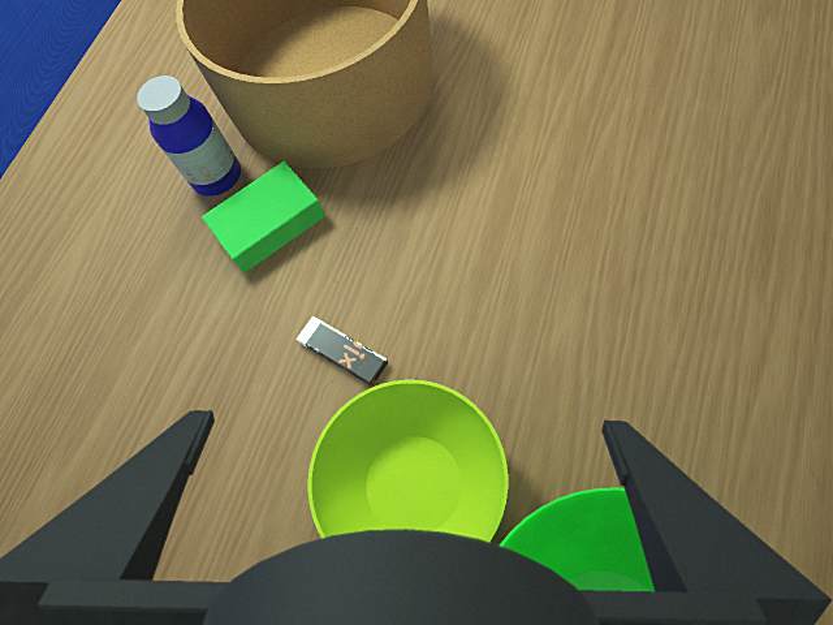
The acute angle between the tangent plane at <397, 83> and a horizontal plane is 89°.
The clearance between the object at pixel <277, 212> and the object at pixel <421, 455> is 14 centimeters.
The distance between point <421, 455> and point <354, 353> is 8 centimeters.
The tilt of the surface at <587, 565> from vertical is 56°.
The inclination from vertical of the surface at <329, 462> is 33°.
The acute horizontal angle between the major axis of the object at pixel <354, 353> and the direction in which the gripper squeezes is 31°.
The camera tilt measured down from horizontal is 66°.
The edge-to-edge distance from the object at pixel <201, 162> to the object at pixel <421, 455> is 21 centimeters.
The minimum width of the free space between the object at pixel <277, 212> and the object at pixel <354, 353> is 7 centimeters.
